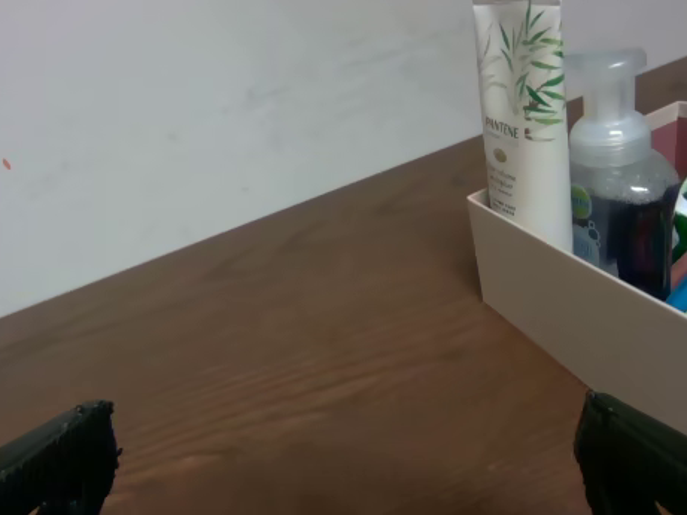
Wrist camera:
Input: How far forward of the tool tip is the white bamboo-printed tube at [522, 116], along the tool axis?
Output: 7.4 inches.
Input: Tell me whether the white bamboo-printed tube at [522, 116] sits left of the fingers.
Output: No.
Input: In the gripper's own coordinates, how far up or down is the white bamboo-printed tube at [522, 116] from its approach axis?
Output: Up 0.9 inches.
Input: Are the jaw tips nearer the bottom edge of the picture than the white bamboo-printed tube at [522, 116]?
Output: Yes.
